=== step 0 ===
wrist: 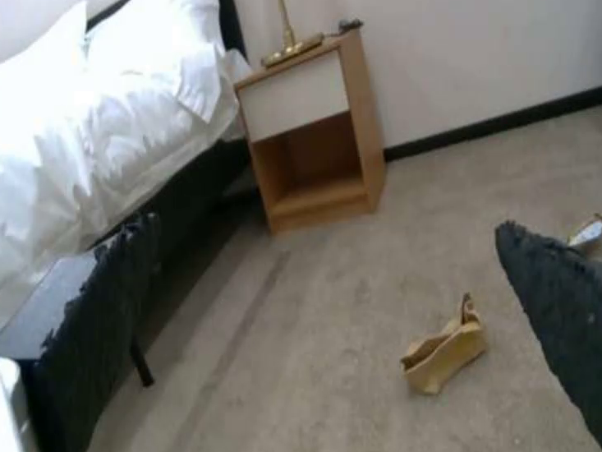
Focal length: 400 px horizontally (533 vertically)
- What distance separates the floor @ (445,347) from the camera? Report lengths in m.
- ~0.71 m
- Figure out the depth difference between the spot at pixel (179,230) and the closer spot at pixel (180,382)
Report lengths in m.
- ~0.21 m
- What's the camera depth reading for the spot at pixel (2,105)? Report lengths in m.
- ~1.92 m
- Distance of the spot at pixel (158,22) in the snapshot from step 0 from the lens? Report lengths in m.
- ~1.53 m
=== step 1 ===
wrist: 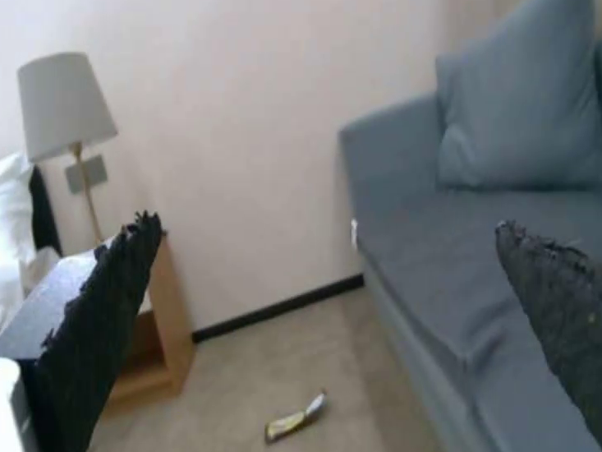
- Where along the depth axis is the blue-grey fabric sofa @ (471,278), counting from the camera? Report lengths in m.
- ~0.84 m
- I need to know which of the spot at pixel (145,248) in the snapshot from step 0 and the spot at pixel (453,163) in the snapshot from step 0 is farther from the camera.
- the spot at pixel (453,163) in the snapshot from step 0
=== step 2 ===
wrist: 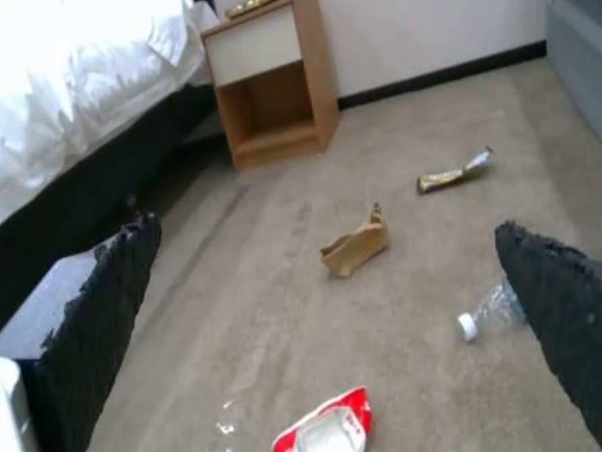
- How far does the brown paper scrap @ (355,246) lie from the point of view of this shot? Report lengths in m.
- ~0.93 m
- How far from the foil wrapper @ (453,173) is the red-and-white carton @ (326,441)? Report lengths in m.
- ~0.73 m
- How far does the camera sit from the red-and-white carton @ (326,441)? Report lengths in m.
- ~0.60 m
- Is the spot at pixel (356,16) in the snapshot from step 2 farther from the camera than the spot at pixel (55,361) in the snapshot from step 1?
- yes
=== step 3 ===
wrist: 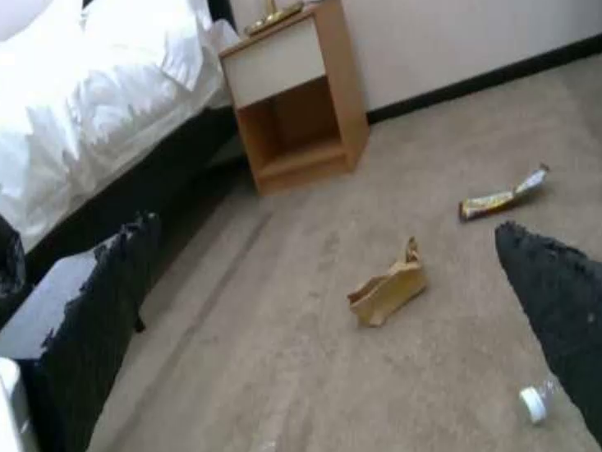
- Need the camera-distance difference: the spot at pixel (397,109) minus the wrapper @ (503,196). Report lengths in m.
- ~0.75 m
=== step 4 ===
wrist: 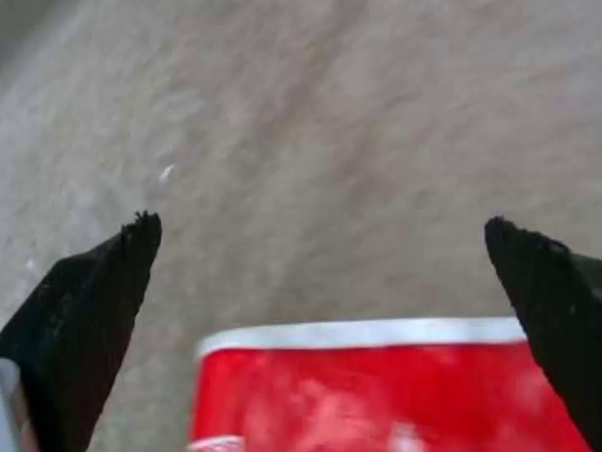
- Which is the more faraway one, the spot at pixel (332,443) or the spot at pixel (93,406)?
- the spot at pixel (332,443)
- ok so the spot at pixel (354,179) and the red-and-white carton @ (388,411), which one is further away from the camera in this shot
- the spot at pixel (354,179)
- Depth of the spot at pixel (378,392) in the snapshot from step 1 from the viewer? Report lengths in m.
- ~1.22 m
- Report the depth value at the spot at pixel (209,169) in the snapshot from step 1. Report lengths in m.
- ~1.83 m
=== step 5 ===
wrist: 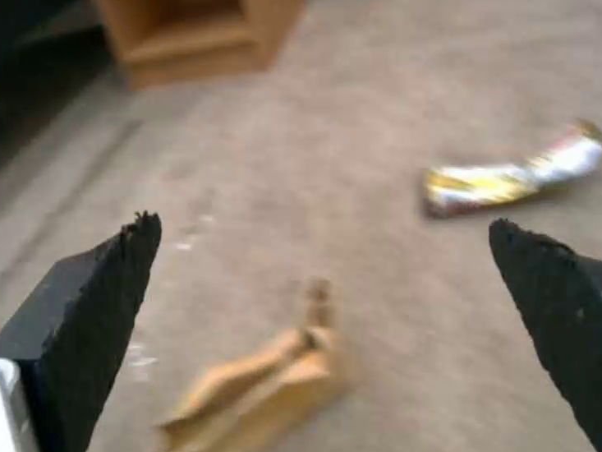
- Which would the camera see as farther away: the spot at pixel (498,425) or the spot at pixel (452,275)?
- the spot at pixel (452,275)
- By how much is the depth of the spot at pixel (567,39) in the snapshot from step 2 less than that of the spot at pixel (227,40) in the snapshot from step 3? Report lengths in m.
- 0.49 m
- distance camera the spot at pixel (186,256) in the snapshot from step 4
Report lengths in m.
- ~0.21 m
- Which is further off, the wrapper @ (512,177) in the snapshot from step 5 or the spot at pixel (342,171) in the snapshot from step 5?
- the spot at pixel (342,171) in the snapshot from step 5
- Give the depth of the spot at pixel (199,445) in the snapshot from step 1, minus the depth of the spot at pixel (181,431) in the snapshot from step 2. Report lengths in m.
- 0.50 m
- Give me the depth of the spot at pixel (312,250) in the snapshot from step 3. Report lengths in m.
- ~1.14 m
